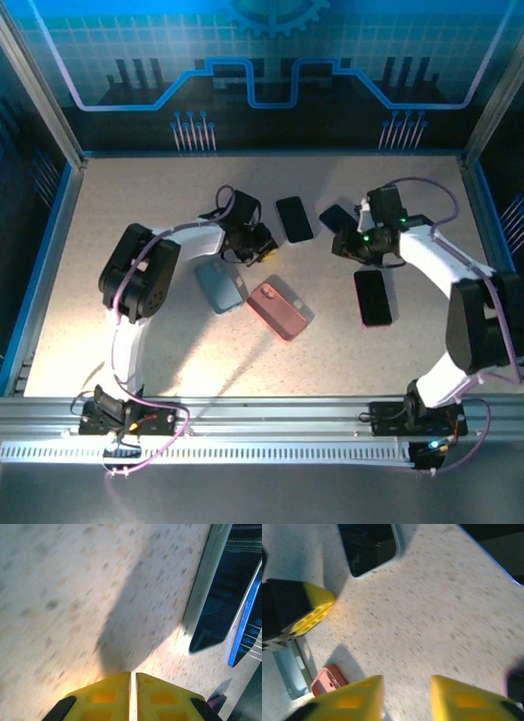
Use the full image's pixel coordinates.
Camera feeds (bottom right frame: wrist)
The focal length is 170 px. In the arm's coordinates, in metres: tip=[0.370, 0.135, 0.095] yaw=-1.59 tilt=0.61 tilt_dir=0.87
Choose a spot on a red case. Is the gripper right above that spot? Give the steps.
Red case: pixel (328, 681)
Going straight down, the gripper lands at: (449, 648)
Gap right in the image: about -0.182 m
Gap up in the image: about -0.072 m
Image right, in the arm's axes = (cos(yaw), sin(yaw)) = (cos(-1.59), sin(-1.59)) = (-0.019, -1.000)
Image up, in the arm's axes = (-sin(yaw), cos(yaw)) = (1.000, -0.019)
Move = gap right * image right + gap up * image up = -0.182 * (-0.019, -1.000) + (-0.072) * (1.000, -0.019) = (-0.069, 0.183) m
New position = tip + move = (0.370, 0.135) + (-0.069, 0.183) = (0.301, 0.318) m
Distance to move = sqrt((-0.069)^2 + 0.183^2) = 0.196 m
Lined up (within 0.02 m)? 0.196 >= 0.02, so no
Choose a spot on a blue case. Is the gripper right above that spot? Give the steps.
Blue case: pixel (291, 675)
Going straight down, the gripper lands at: (449, 648)
Gap right in the image: about -0.292 m
Gap up in the image: about -0.086 m
Image right, in the arm's axes = (cos(yaw), sin(yaw)) = (cos(-1.59), sin(-1.59)) = (-0.019, -1.000)
Image up, in the arm's axes = (-sin(yaw), cos(yaw)) = (1.000, -0.019)
Move = gap right * image right + gap up * image up = -0.292 * (-0.019, -1.000) + (-0.086) * (1.000, -0.019) = (-0.080, 0.294) m
New position = tip + move = (0.370, 0.135) + (-0.080, 0.294) = (0.290, 0.429) m
Distance to move = sqrt((-0.080)^2 + 0.294^2) = 0.305 m
Lined up (within 0.02 m)? 0.305 >= 0.02, so no
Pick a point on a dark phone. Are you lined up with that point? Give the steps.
Dark phone: pixel (368, 542)
Going straight down, the gripper lands at: (449, 648)
Gap right in the image: about -0.085 m
Gap up in the image: about 0.110 m
Image right, in the arm's axes = (cos(yaw), sin(yaw)) = (cos(-1.59), sin(-1.59)) = (-0.019, -1.000)
Image up, in the arm's axes = (-sin(yaw), cos(yaw)) = (1.000, -0.019)
Move = gap right * image right + gap up * image up = -0.085 * (-0.019, -1.000) + 0.110 * (1.000, -0.019) = (0.112, 0.083) m
New position = tip + move = (0.370, 0.135) + (0.112, 0.083) = (0.482, 0.218) m
Distance to move = sqrt(0.112^2 + 0.083^2) = 0.139 m
Lined up (within 0.02 m)? 0.139 >= 0.02, so no
